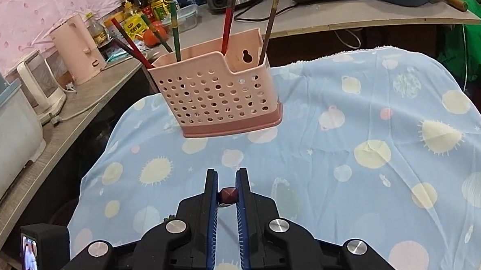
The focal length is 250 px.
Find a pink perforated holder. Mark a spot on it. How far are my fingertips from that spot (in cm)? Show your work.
Where the fingertips would meet: at (229, 185), depth: about 12.9 cm
Pink perforated holder: at (217, 94), depth: about 38.5 cm
Ahead = object depth - fingertip depth = 38.5 - 12.9 = 25.6 cm
Right of the fingertips: about -1.6 cm
Down from the fingertips: about -6.9 cm
Straight-line distance = sqrt(ahead^2 + right^2 + down^2) = sqrt(25.6^2 + (-1.6)^2 + (-6.9)^2) = 26.6 cm
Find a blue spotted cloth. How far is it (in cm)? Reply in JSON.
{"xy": [379, 151], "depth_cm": 28.0}
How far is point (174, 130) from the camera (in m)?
0.486
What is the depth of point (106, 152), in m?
0.509
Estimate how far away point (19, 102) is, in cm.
43.5
